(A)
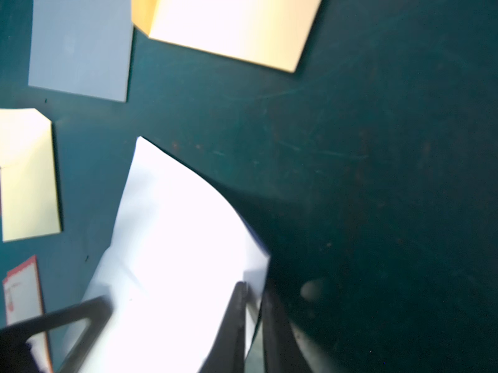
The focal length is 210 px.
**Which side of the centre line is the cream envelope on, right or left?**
Left

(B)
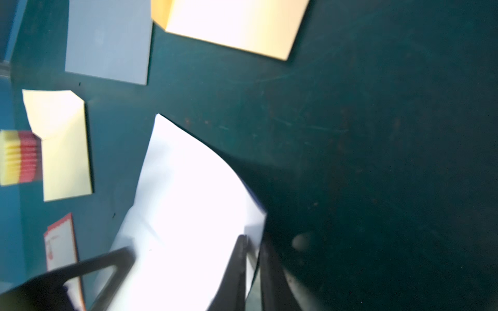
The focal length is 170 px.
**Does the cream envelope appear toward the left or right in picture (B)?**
Left

